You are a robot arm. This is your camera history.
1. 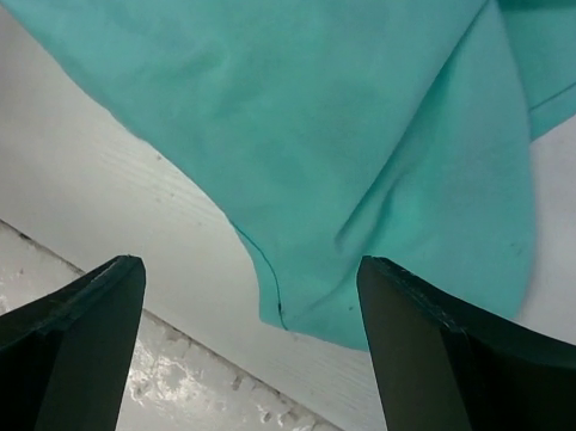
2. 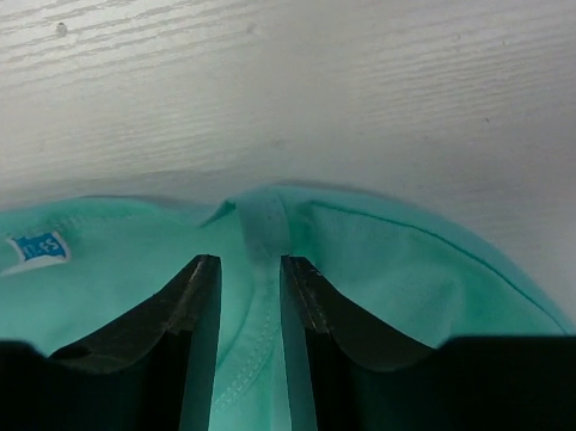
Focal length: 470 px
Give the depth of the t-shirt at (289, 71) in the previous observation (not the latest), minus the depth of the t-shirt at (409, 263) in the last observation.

0.048 m

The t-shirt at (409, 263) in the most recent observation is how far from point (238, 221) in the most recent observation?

Approx. 0.061 m

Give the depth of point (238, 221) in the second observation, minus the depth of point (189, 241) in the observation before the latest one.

-0.136 m

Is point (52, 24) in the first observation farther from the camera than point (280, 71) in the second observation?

Yep

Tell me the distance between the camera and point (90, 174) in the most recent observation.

Approx. 0.168 m

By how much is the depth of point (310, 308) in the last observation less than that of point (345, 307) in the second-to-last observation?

0.166 m

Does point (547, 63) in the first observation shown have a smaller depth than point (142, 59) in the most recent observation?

Nope

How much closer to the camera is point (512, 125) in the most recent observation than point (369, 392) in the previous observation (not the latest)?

0.134 m

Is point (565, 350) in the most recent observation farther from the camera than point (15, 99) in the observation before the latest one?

Nope

